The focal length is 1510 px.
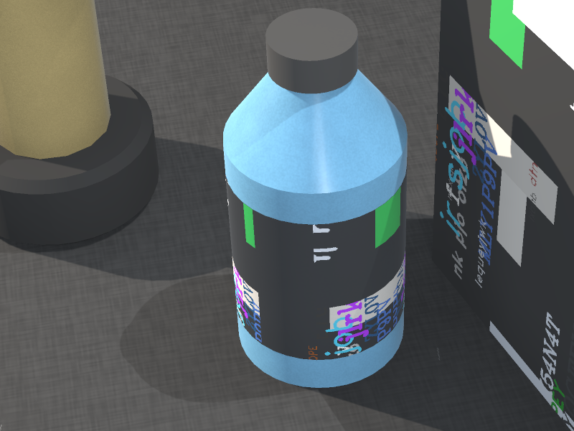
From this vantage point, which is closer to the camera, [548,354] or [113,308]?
[548,354]

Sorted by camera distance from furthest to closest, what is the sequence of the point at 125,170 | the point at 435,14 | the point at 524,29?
1. the point at 435,14
2. the point at 125,170
3. the point at 524,29

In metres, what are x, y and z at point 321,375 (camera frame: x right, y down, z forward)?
(0.012, 0.058, 0.553)

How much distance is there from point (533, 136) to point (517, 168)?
20 mm

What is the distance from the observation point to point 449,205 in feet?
1.88

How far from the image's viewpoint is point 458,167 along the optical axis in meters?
0.55

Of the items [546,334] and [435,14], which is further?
[435,14]

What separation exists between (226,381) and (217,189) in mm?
110

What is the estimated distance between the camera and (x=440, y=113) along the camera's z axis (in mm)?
554

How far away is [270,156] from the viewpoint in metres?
0.50

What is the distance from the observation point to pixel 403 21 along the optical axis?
2.404 ft

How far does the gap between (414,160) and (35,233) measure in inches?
6.49

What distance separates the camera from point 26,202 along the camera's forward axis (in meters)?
0.60

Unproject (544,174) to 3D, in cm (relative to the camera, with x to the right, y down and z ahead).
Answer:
(8.4, -1.3, 49.4)

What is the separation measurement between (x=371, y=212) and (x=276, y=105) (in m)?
0.05

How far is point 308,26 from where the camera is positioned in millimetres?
495

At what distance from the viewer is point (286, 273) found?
521 mm
